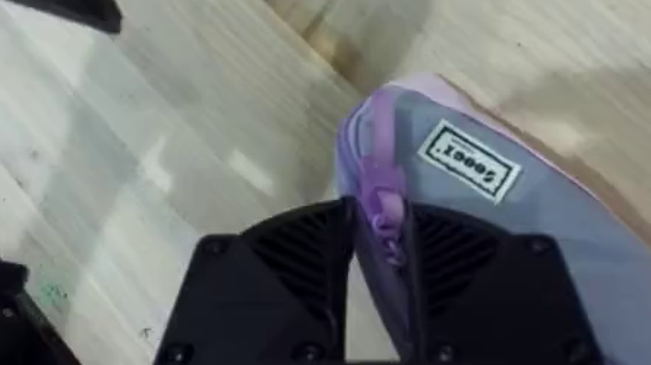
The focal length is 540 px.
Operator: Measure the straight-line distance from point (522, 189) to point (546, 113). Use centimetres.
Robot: 5.9
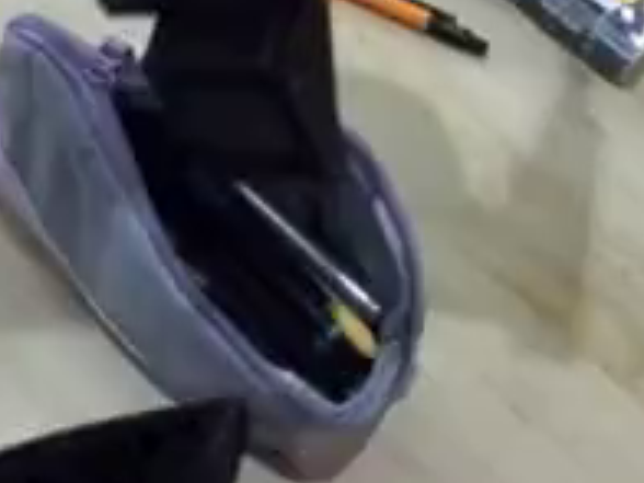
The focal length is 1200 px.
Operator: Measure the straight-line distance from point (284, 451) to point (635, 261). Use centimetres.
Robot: 20.3
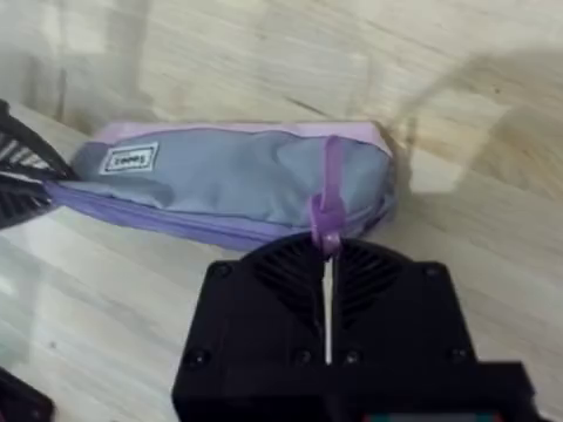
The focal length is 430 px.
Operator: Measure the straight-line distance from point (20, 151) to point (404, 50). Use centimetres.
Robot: 24.3
